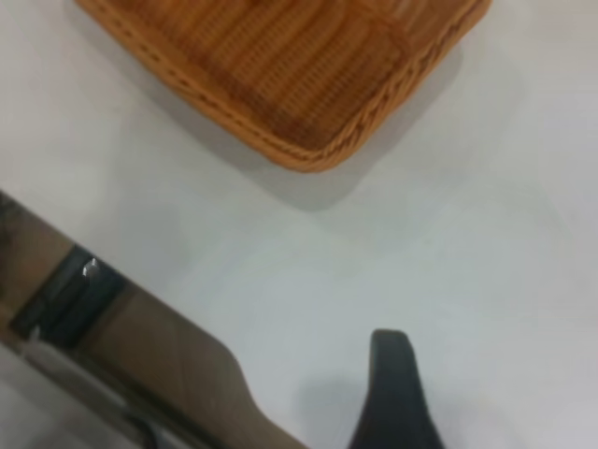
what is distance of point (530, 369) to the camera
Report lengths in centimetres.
Approximately 41cm

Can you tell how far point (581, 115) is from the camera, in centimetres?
Approximately 46cm

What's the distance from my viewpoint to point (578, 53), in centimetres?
Approximately 47cm

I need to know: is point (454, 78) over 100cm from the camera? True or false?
False

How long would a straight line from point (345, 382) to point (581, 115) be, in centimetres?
Approximately 28cm

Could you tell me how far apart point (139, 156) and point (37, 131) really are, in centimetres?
Approximately 8cm

